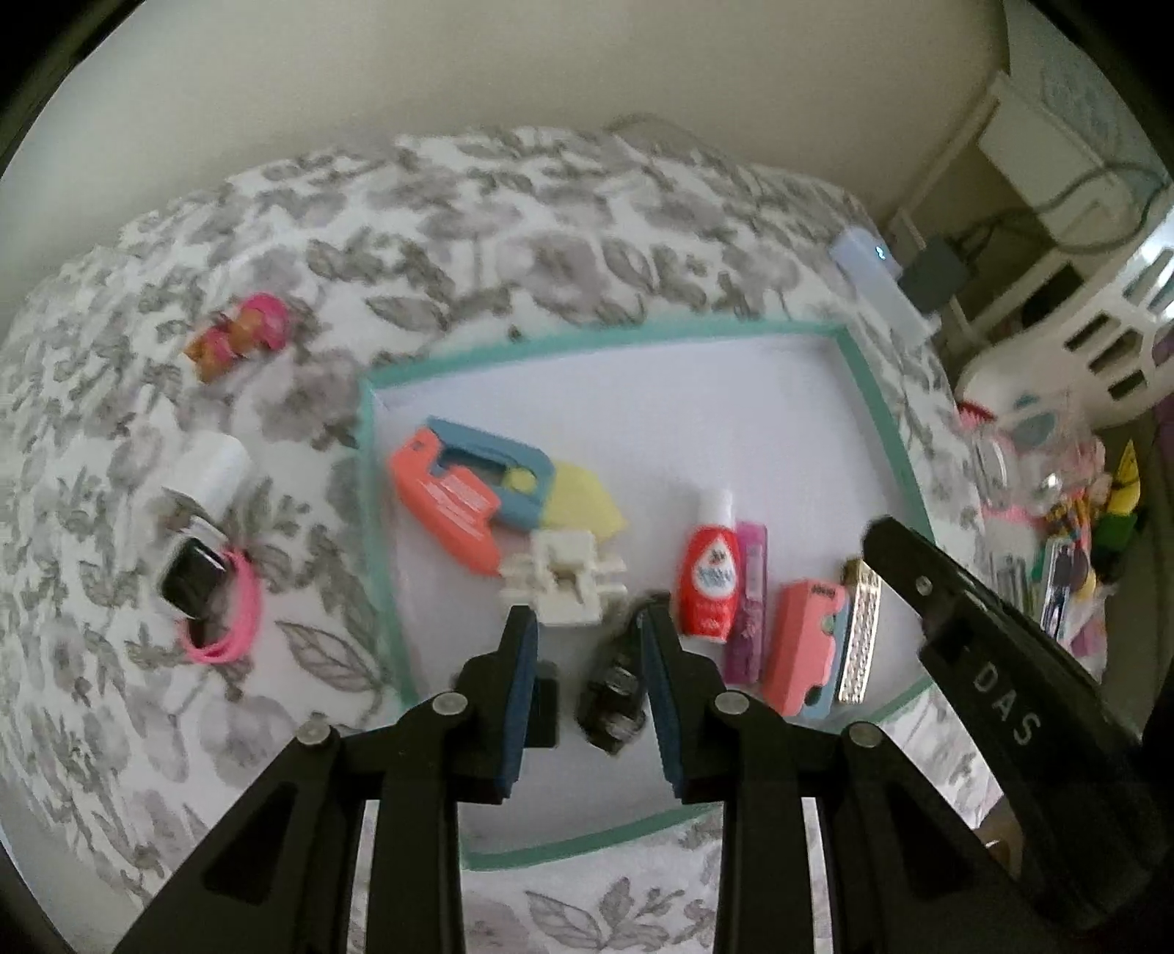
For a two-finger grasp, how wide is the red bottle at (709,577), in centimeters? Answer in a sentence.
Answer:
The physical width of the red bottle at (709,577) comes out to 2.7 cm.
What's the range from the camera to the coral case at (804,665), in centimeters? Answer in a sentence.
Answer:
From where the picture was taken, the coral case at (804,665) is about 18.9 cm away.
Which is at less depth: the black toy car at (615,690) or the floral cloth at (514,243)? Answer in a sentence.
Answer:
From the camera's viewpoint, the closer of the black toy car at (615,690) and the floral cloth at (514,243) is the black toy car.
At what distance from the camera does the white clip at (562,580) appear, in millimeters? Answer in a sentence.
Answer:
In this image, the depth of the white clip at (562,580) is roughly 166 mm.
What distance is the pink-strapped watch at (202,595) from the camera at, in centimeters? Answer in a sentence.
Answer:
The distance between the lens and the pink-strapped watch at (202,595) is 16.1 cm.
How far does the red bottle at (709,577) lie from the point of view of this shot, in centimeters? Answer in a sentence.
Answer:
The distance from the camera to the red bottle at (709,577) is 19.6 cm.
